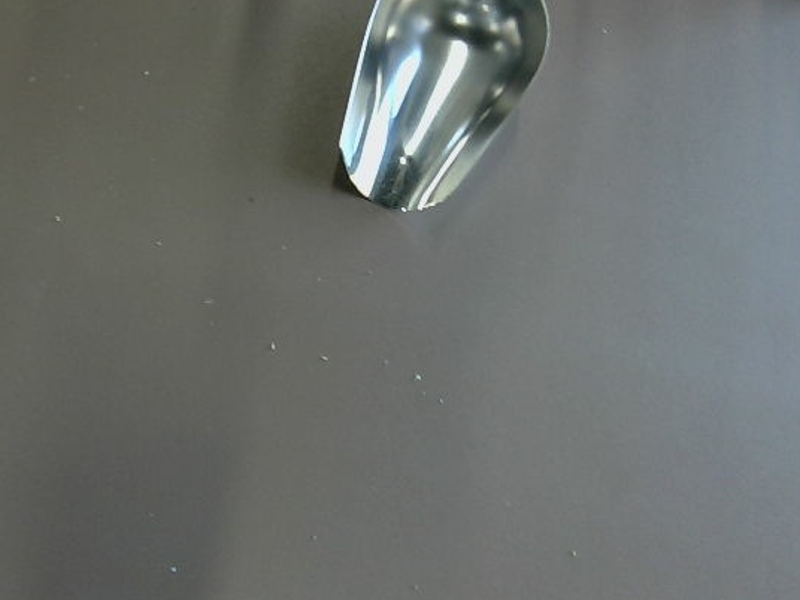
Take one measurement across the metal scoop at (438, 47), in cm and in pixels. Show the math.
Real size ≈ 9.4 cm
Opposite edges: (369, 24), (532, 79)
Apparent size = √((532 − 369)² + (79 − 24)²) = 172 px
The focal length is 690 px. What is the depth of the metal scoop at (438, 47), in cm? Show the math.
Distance = focal length × real size / apparent size = 690 × 9.4 / 172 = 37.7 cm
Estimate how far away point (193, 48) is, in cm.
40.8
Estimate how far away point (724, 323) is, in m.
0.40
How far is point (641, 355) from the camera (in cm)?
38.8
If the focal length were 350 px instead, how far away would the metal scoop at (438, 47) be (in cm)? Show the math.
Distance = focal length × real size / apparent size = 350 × 9.4 / 172 = 19.1 cm
